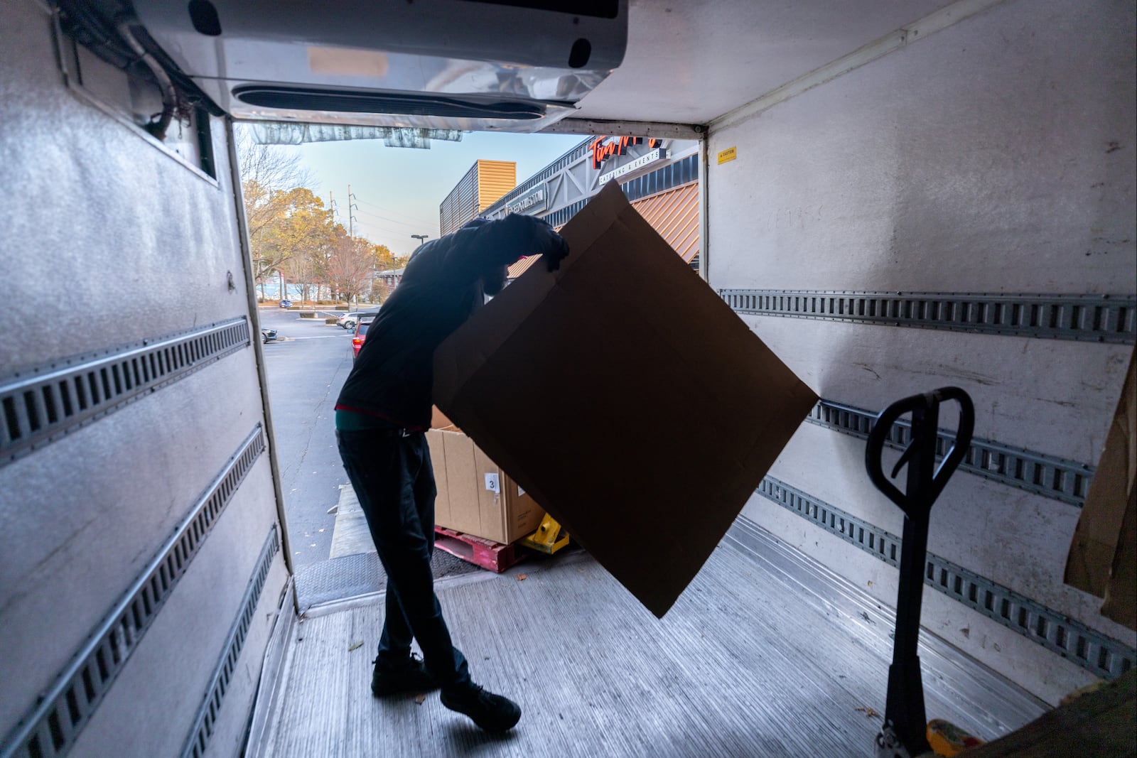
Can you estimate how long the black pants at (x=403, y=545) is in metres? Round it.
1.0
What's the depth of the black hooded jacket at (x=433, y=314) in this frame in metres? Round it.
2.1
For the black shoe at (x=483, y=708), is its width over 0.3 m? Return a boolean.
False
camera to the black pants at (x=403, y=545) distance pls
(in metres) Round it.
2.3
